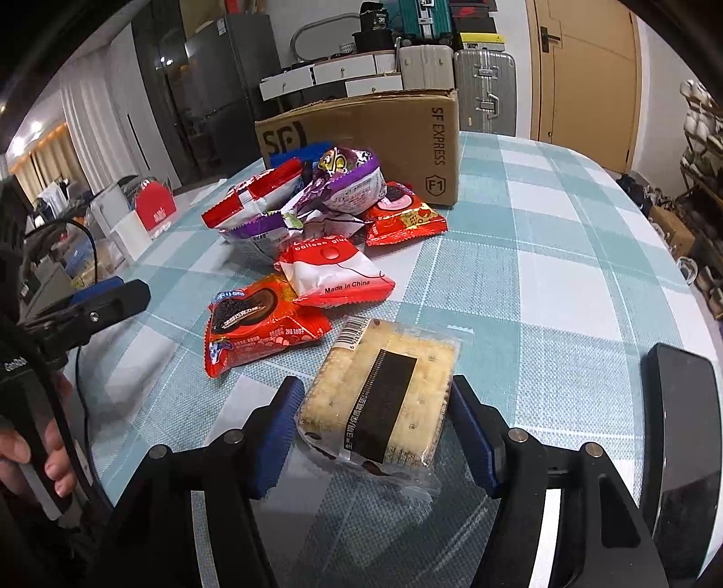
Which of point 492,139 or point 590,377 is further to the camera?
point 492,139

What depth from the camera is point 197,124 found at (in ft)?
5.999

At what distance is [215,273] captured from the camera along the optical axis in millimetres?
251

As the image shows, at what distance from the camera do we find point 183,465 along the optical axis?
0.060 meters

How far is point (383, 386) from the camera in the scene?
3.81 inches

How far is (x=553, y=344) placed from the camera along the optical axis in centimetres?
14.1

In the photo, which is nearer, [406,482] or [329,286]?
[406,482]

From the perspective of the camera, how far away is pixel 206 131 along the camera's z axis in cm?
189.4

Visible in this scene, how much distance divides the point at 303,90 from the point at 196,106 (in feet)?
3.887

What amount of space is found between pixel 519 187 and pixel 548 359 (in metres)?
0.249

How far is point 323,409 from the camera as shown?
9.2 centimetres

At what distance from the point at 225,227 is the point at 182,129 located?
314.2cm

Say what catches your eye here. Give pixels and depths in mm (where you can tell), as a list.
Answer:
- clear-wrapped cracker sandwich pack (384, 398)
- dark phone (682, 448)
- red chocolate-biscuit packet (257, 326): 144 mm
- red-and-white balloon glue packet (336, 272): 161 mm
- open SF Express cardboard box (384, 135): 217 mm

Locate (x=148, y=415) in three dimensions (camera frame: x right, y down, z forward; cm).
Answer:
(-16.7, 7.6, 14.5)

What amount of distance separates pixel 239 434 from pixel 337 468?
0.058m

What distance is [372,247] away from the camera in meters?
0.223

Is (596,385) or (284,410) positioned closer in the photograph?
(284,410)

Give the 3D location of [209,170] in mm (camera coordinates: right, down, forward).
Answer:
(-1737, -1515, 2280)
